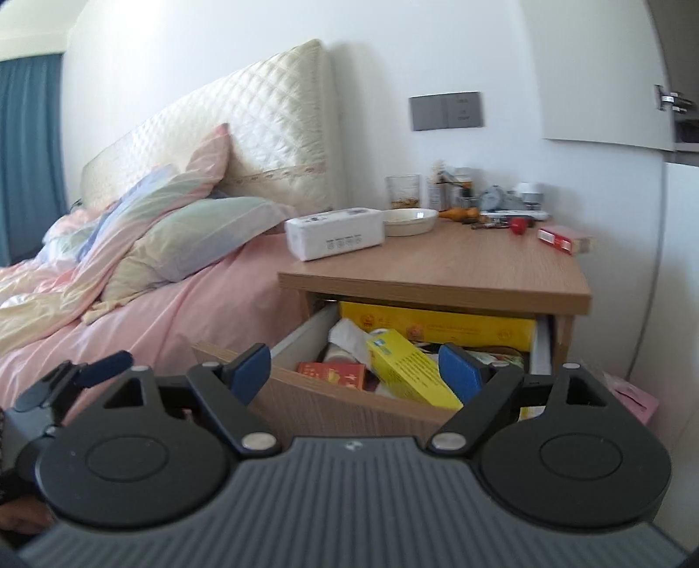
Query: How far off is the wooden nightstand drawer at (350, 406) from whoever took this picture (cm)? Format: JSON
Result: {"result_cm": 23.1}
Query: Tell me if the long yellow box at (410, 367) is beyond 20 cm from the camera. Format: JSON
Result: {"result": true}
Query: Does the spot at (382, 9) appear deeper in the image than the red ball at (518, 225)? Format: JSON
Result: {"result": true}
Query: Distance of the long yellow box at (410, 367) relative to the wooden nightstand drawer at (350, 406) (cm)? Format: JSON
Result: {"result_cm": 11.8}
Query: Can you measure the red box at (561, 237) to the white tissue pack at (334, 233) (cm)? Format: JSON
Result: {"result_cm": 33.8}
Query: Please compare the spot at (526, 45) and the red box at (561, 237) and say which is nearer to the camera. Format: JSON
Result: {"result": "red box at (561, 237)"}
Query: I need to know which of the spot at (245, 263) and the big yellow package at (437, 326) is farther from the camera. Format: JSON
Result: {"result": "spot at (245, 263)"}
